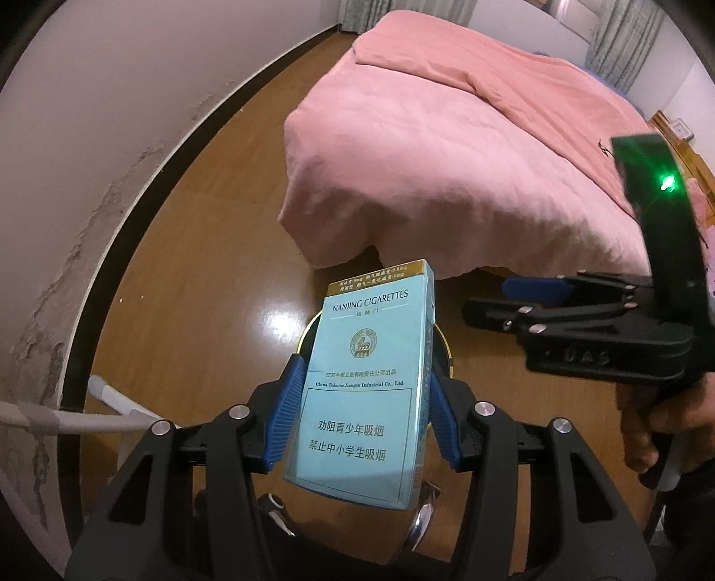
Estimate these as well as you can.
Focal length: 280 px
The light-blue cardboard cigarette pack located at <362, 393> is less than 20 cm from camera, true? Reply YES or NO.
YES
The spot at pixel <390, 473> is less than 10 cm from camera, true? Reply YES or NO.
YES
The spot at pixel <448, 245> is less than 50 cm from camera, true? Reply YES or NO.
YES
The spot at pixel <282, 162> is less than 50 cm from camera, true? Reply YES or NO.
NO
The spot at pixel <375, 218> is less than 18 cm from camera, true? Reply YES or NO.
NO
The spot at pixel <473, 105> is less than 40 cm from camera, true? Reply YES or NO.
NO
